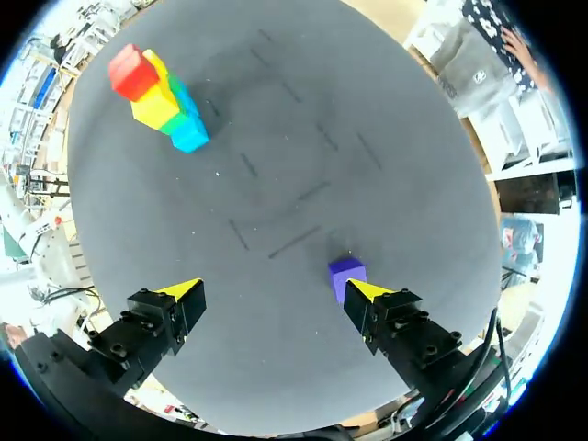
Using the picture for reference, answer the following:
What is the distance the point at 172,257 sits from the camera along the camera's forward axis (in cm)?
20.2

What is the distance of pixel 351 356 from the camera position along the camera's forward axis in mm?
185

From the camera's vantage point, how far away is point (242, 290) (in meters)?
0.20

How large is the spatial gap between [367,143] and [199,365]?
14.52 inches

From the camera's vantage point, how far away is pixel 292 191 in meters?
0.19

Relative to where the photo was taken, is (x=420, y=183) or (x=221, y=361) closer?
(x=420, y=183)

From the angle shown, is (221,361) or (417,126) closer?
(417,126)

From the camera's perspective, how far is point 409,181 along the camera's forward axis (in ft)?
0.57

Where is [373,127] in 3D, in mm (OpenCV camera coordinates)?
(99, -94, 178)

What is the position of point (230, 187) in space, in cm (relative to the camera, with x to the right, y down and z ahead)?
(-5.3, -2.7, 19.3)

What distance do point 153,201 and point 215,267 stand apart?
0.374 feet

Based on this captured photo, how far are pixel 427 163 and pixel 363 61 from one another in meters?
0.15

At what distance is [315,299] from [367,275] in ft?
0.20

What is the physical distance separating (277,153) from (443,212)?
20.3 cm

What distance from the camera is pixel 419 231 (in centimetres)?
17.5

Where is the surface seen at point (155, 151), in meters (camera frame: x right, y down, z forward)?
(-0.163, -0.081, 0.203)

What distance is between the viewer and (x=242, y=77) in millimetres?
191

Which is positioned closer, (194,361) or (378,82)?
(378,82)

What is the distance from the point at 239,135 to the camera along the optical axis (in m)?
0.19

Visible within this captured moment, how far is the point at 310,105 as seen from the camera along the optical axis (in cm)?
18.5

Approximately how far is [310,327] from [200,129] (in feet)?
0.81
